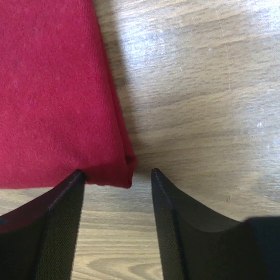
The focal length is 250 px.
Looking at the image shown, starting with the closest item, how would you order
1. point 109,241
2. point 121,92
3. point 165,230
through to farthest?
1. point 165,230
2. point 121,92
3. point 109,241

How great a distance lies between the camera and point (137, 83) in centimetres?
13.8

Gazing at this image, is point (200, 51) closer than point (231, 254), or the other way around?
point (231, 254)

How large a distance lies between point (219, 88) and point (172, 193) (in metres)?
0.059

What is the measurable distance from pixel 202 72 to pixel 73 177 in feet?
0.273

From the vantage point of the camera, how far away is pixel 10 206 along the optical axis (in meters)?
0.200

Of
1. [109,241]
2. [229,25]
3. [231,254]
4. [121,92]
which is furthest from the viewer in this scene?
[109,241]

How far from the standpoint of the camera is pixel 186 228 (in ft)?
0.217

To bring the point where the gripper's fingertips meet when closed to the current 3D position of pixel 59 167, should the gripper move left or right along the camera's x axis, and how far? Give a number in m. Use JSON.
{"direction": "left", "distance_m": 0.037}

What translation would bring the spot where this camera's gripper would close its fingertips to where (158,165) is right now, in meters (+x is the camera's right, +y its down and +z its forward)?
(0.024, -0.006, 0.003)

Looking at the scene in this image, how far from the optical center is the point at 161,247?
0.337 ft

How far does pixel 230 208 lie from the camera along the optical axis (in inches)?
5.86

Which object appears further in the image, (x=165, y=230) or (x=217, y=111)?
(x=217, y=111)

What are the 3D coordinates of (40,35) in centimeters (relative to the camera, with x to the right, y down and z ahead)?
(-5.5, -5.7, 13.6)

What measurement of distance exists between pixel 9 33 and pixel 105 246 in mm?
155

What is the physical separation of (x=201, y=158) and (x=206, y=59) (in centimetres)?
5.3

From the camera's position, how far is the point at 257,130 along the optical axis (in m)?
0.130

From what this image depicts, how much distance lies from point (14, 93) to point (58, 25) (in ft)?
0.169

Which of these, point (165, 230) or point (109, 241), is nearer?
point (165, 230)

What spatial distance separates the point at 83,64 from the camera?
134mm

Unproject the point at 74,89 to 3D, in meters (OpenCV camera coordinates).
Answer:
(-0.036, -0.028, 0.139)

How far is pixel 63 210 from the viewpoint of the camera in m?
0.096

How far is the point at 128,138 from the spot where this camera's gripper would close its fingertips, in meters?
0.023

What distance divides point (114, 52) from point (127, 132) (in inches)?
1.77

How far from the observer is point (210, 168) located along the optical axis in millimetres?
144

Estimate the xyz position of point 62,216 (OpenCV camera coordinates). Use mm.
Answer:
(-30, 29, 95)

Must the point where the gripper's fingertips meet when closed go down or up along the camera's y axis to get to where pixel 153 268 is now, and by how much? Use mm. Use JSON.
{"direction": "down", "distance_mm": 71}
